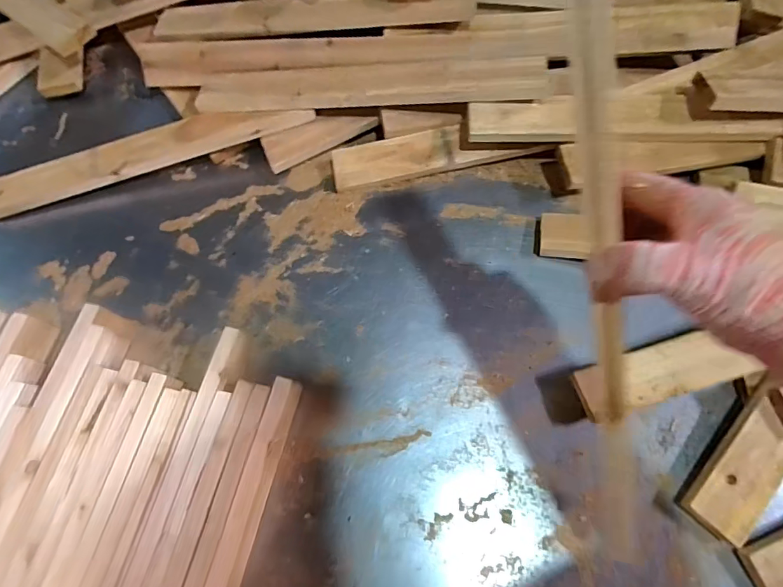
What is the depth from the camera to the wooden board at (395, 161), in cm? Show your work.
Edges: (332, 173), (459, 144)
Real size parallel to the image plane ≈ 18.6 cm
Size in pixels = sqrt((459 - 332)^2 + (173 - 144)^2) = 130 px
Focal length ≈ 450 px
Distance = focal length * real size / size in pixels = 450 * 18.6 / 130 = 64.4 cm
